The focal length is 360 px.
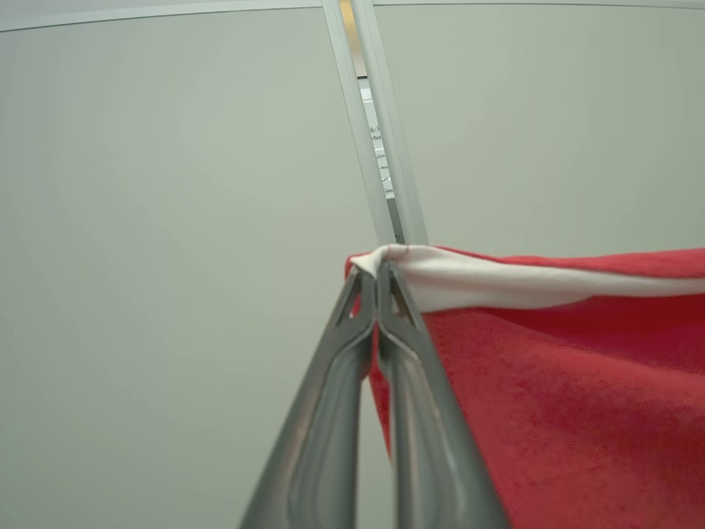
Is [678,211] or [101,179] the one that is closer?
[101,179]

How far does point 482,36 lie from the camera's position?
64.7 centimetres

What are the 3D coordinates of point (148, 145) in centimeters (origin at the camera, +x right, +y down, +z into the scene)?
(-30.2, -17.7, 52.8)

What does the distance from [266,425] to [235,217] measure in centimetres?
30.8

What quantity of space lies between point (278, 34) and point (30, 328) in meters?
0.568

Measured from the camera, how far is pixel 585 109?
26.31 inches

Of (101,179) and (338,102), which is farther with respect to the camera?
(338,102)

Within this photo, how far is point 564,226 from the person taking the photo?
25.30 inches

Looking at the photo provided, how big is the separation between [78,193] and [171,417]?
33.8cm

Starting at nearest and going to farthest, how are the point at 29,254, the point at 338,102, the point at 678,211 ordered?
the point at 29,254 → the point at 338,102 → the point at 678,211

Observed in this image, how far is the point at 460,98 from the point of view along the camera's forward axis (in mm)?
630

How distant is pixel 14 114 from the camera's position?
0.481 m

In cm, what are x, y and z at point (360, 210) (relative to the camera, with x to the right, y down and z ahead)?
(1.3, -8.8, 57.7)

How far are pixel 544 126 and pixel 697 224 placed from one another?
391 mm

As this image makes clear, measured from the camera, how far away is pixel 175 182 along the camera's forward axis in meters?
0.531

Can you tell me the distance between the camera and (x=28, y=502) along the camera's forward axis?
0.449m

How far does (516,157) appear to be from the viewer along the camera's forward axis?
2.095 ft
